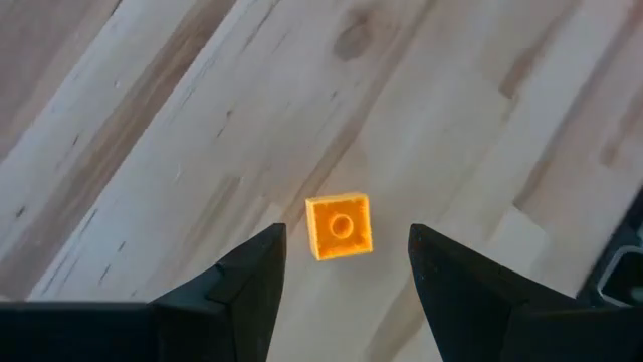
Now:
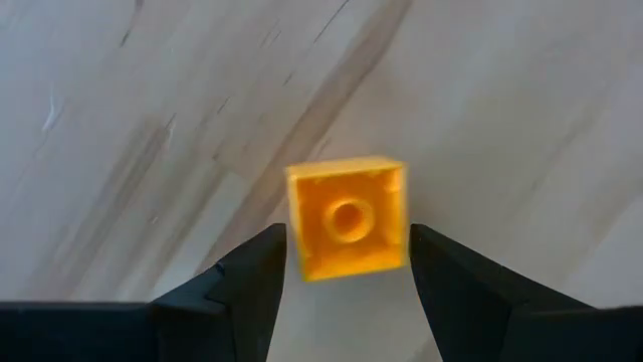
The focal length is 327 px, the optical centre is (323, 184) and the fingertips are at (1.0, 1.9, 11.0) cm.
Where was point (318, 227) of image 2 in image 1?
[325, 230]
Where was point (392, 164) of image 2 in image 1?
[362, 196]
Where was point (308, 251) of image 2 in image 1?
[320, 244]
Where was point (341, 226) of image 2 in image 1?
[337, 230]
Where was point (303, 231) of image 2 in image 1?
[317, 233]
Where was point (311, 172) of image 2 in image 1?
[321, 200]
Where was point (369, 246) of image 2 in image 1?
[352, 240]
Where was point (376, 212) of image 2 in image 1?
[355, 222]
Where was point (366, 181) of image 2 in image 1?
[350, 204]
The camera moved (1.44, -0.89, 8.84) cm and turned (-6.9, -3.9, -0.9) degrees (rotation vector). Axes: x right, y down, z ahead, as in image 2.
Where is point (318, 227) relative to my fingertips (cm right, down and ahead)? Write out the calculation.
Same point in image 1: (325, 230)
Lens distortion: small
With the camera's turn undone = (325, 230) rotated by (6.9, 3.9, 0.9) degrees = (347, 191)
Disparity in y = 191 − 227 = -36 px
Pixels from centre = 191 − 184 = 7 px
Depth = (focal length × move down − pixels from centre × move ahead) / disparity = (327 × (-0.89) − 7 × 8.84) / (-36) = (-291.03 − 61.88) / (-36) = -352.91 / (-36) = 9.8 cm
Right of the camera = (x − centre x) × depth / focal length = (318 − 323) × 9.8 / 327 = -0.1 cm
Down from the camera = (y − centre y) × depth / focal length = (227 − 184) × 9.8 / 327 = 1.3 cm
From the fingertips = (right, down, depth) − fingertips = (-0.1, 1.3, 9.8) − (1.0, 1.9, 11.0) = (-1.1, -0.6, -1.2) cm
Between the fingers? yes
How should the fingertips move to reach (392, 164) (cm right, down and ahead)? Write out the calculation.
Same point in image 1: (362, 196)
Lens distortion: small
With the camera's turn undone = (362, 196) rotated by (6.9, 3.9, 0.9) degrees = (385, 157)
Disparity in x = 385 − 392 = -7 px, too small to triangulate
Estimated depth ≈ 10.2 cm
Right of the camera = (x − centre x) × depth / focal length = (392 − 323) × 10.2 / 327 = 2.2 cm
Down from the camera = (y − centre y) × depth / focal length = (164 − 184) × 10.2 / 327 = -0.6 cm
From the fingertips = (right, down, depth) − fingertips = (2.2, -0.6, 10.2) − (1.0, 1.9, 11.0) = (1.2, -2.5, -0.8) cm
Between the fingers? no
